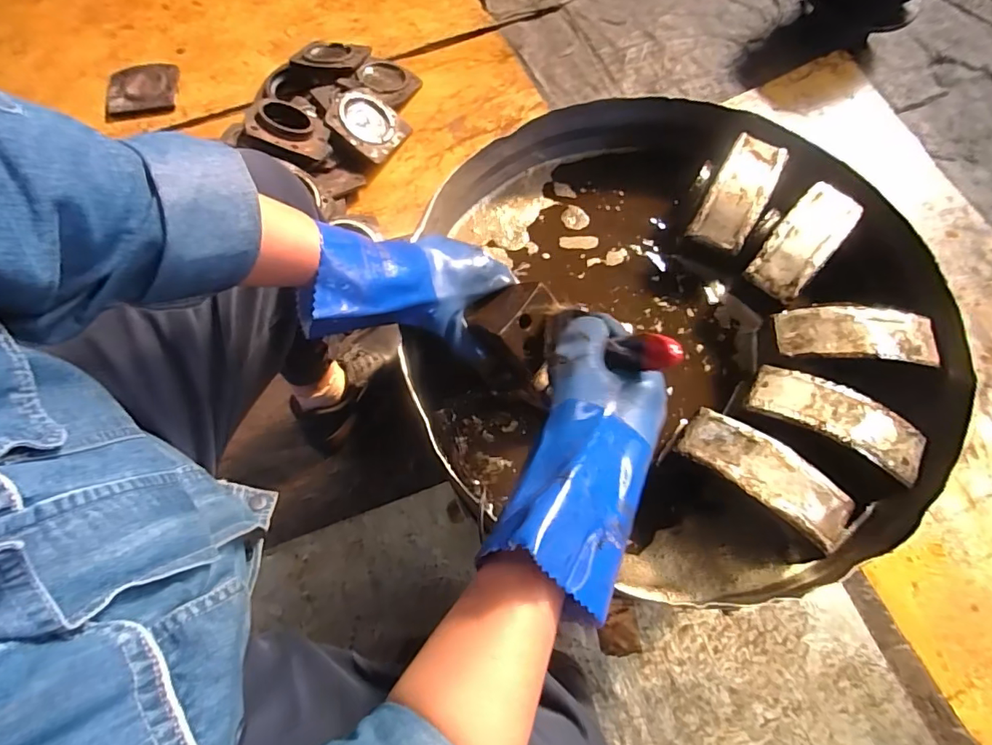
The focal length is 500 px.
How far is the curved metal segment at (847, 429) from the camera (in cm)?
49.1
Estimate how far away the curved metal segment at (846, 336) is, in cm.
52.9
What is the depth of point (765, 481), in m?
0.456
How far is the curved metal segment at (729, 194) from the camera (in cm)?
60.1
